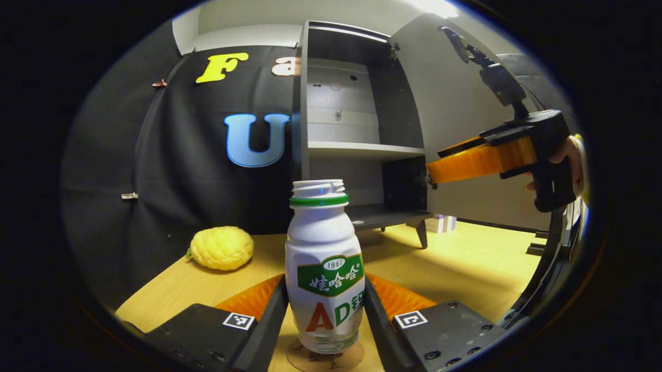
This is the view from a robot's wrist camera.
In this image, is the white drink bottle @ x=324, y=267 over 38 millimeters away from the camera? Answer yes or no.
Yes.
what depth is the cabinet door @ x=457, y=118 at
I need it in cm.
Approximately 32.5 centimeters.
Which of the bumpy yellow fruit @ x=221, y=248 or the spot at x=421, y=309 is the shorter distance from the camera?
The spot at x=421, y=309.
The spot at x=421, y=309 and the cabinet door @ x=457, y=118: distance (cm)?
Approximately 45.4 centimeters.
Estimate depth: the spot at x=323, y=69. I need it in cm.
Approximately 65.2 centimeters.
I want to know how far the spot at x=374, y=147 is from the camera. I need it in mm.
Approximately 396 millimeters.
